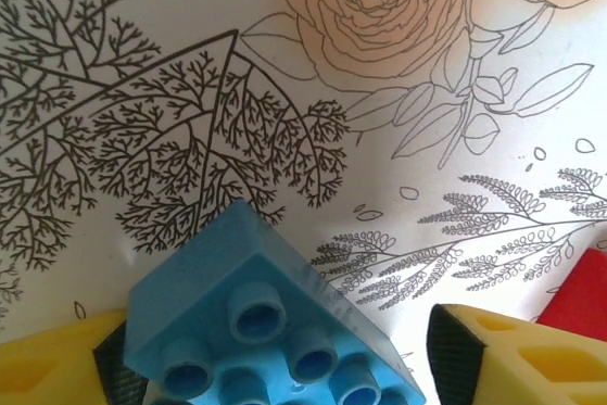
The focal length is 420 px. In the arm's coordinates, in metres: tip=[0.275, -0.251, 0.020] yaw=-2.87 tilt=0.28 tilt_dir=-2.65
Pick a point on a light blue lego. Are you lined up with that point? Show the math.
Light blue lego: at (266, 338)
Where the gripper would land: (288, 324)
Offset right in the image ≈ -0.008 m
Offset up in the image ≈ 0.013 m (as if seen from straight overhead; perspective puts the point's pixel below the landing spot)
Image right, in the arm's axes = (cos(yaw), sin(yaw)) = (cos(-2.87), sin(-2.87)) = (-0.963, -0.268)
Image up, in the arm's axes = (-sin(yaw), cos(yaw)) = (0.268, -0.963)
Move = offset right · image right + offset up · image up = -0.008 · (-0.963, -0.268) + 0.013 · (0.268, -0.963) = (0.011, -0.010) m
Goal = tip + move = (0.275, -0.251) + (0.011, -0.010) = (0.286, -0.261) m
Length of the move = √(0.011² + (-0.010)²) = 0.015 m
Lined up (within 0.02 m)? 0.015 < 0.02, so yes
